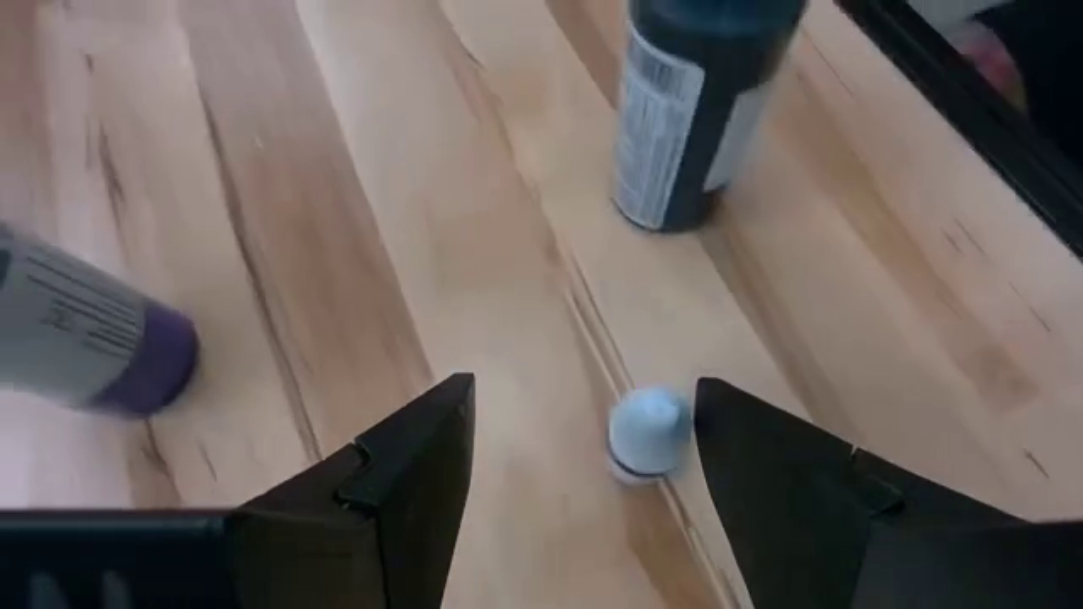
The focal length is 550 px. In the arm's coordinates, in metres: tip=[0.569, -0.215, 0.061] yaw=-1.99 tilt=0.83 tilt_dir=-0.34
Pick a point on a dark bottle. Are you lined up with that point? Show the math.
Dark bottle: pixel (704, 43)
Where the gripper would land if lowered vertically: (597, 451)
Gap right in the picture: about 0.023 m
Gap up in the picture: about 0.059 m
Picture right, in the arm's axes = (cos(yaw), sin(yaw)) = (cos(-1.99), sin(-1.99)) = (-0.407, -0.913)
Picture up, in the arm's axes = (-sin(yaw), cos(yaw)) = (0.913, -0.407)
Move = gap right * picture right + gap up * picture up = 0.023 * (-0.407, -0.913) + 0.059 * (0.913, -0.407) = (0.045, -0.045) m
Goal = tip + move = (0.569, -0.215) + (0.045, -0.045) = (0.614, -0.260) m
Length of the move = sqrt(0.045^2 + (-0.045)^2) = 0.064 m
Lined up (within 0.02 m)? 0.064 >= 0.02, so no
